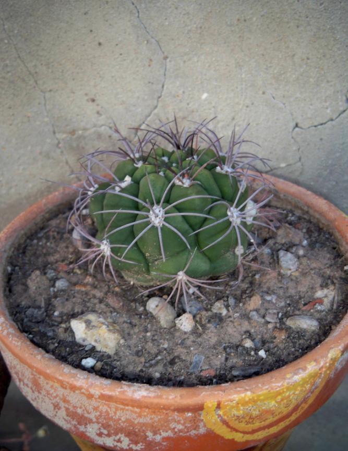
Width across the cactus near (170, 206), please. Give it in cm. 13.5 centimeters
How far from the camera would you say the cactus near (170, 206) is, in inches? 18.0 inches
